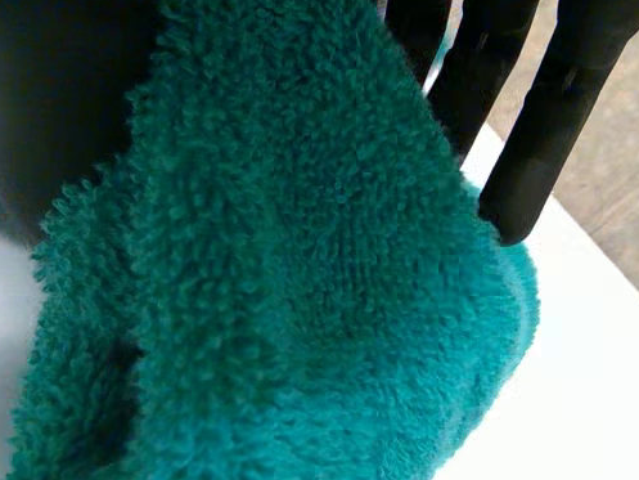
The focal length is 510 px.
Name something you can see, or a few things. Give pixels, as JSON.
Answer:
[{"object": "towel", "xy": [305, 310]}]

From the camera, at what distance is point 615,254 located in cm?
59.9

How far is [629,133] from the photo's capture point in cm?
59.7

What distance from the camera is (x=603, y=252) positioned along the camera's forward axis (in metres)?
0.568

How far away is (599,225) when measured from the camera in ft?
2.014

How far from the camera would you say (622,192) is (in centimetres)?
59.9

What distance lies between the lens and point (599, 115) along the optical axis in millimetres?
621

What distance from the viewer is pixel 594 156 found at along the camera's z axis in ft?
2.047
